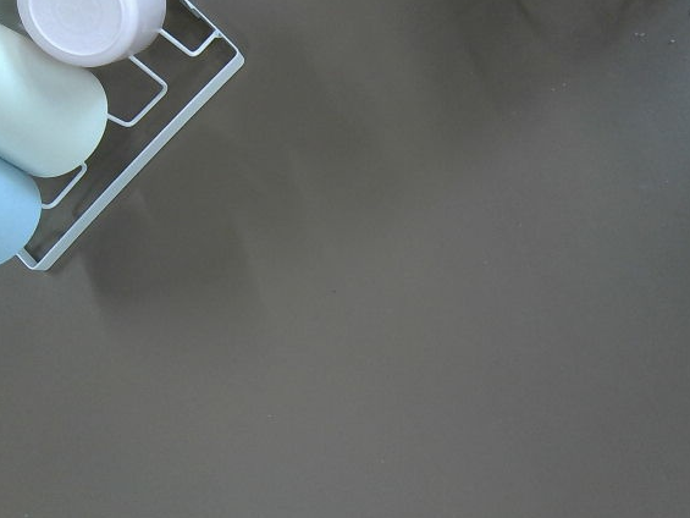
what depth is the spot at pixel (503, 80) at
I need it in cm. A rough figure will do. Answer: That's 40 centimetres.
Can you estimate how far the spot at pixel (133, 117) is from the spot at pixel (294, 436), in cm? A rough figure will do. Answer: Somewhere around 27 centimetres.
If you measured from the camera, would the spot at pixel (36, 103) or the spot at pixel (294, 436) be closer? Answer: The spot at pixel (36, 103) sits closer.
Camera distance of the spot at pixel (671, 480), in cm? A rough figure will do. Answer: The depth is 36 centimetres.
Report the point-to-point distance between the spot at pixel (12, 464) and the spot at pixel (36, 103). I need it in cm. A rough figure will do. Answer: I get 28 centimetres.
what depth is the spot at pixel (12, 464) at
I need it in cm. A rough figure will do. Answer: That's 43 centimetres.
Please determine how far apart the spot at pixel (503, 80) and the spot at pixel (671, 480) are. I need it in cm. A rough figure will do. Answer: Roughly 29 centimetres in a straight line.
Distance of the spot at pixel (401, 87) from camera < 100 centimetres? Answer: Yes.
